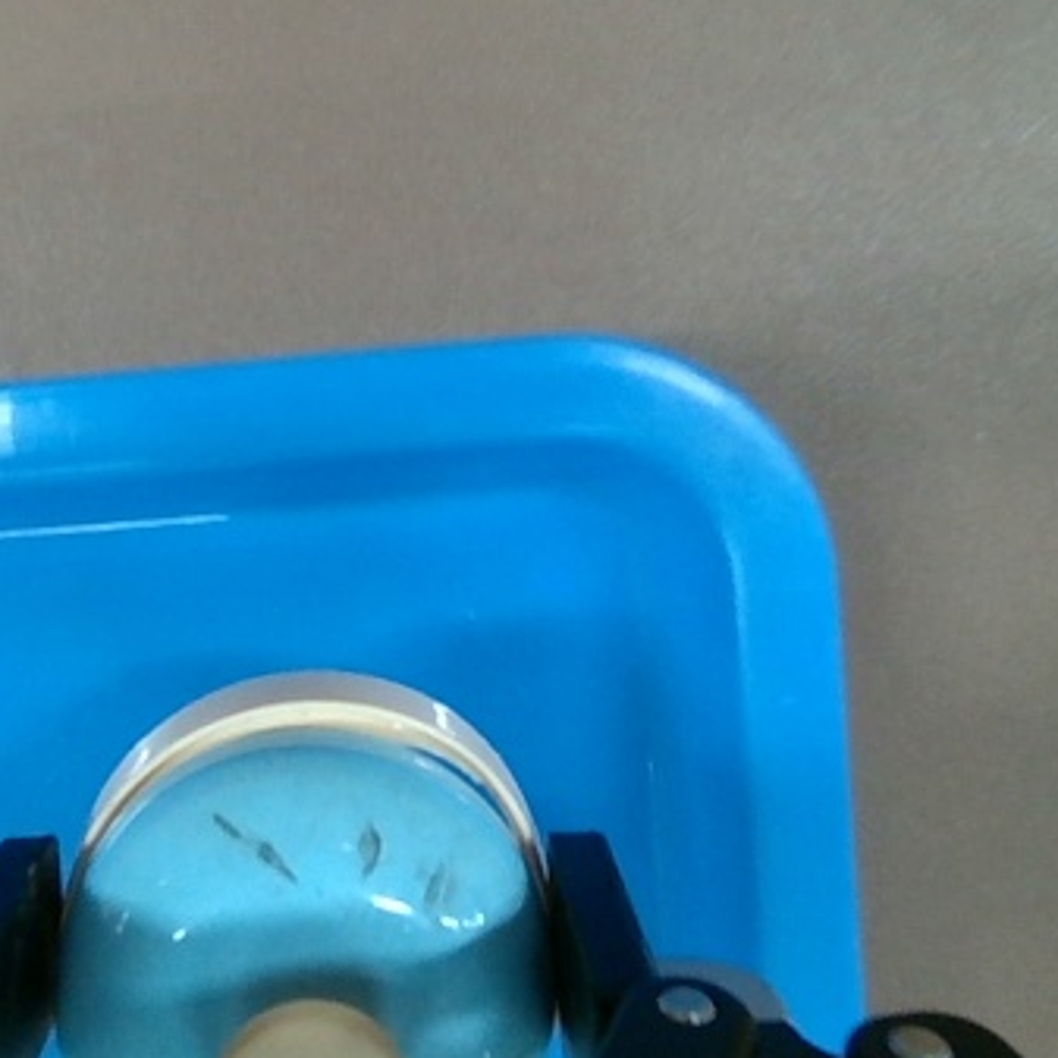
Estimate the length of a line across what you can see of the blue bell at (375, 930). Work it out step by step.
Physical size: about 5.5 cm
Edges: (64, 930), (547, 930)
Size in pixels = 547 - 64 = 483 px
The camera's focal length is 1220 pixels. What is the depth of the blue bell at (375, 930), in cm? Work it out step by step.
Depth = focal length * physical size / size in pixels = 1220 * 5.5 / 483 = 13.9 cm
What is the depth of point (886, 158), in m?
0.190
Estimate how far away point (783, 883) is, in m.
0.167
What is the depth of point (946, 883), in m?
0.196
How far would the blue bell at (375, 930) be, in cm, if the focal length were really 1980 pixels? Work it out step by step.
Depth = focal length * physical size / size in pixels = 1980 * 5.5 / 483 = 22.5 cm
